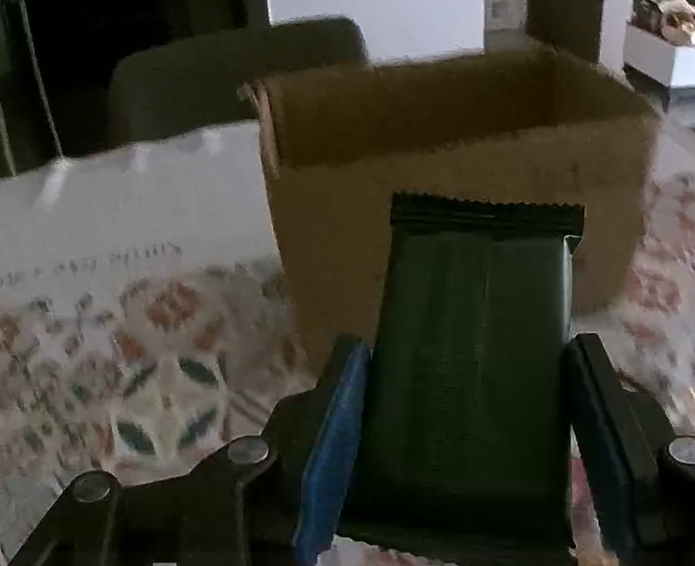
depth from camera for pixel (414, 307)
Use centimeters. Just the number. 12.6
depth from camera for pixel (390, 125)
Use centimeters. Just the number. 40.2
depth from camera for pixel (629, 308)
Use centimeters. Just the number. 36.6
depth from camera for pixel (401, 392)
Use centimeters. Just the number. 11.3
